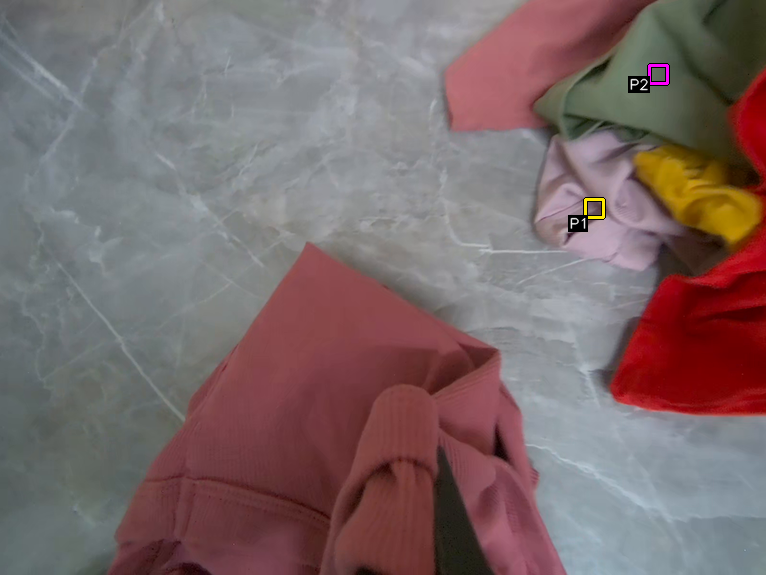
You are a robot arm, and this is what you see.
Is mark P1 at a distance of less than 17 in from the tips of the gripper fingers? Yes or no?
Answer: yes
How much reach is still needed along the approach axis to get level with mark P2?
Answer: 6.2 in along the approach axis.
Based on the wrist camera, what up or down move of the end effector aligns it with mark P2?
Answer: Go 4.2 in up.
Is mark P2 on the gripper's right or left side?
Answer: Right, no doubt.
